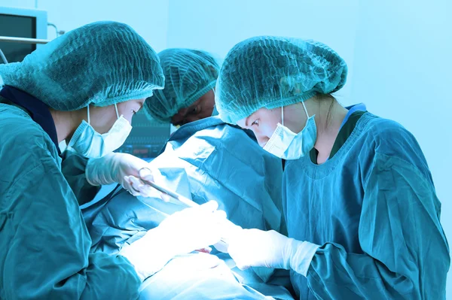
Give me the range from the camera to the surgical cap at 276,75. Somewhere near 144.8 centimetres.
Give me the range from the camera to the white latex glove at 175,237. Somewhere near 153.7 centimetres.
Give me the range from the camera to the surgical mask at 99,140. Somewhere near 155.0 centimetres.
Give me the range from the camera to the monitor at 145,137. Somewhere near 225.1 centimetres.
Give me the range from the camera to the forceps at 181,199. Somewhere near 163.0 centimetres.
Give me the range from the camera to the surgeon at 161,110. Somewhere near 198.4 centimetres.
